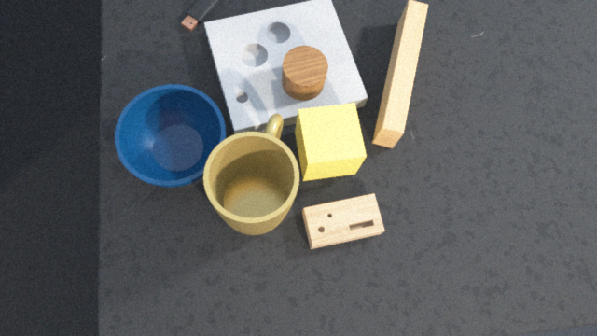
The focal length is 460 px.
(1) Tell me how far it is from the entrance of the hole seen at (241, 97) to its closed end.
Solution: around 1.0 cm
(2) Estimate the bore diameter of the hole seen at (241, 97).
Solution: around 1.2 cm
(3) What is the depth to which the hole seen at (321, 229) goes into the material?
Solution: around 0.4 cm
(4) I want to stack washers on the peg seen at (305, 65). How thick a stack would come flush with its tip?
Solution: around 2.9 cm
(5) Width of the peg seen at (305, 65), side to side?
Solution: around 4.1 cm
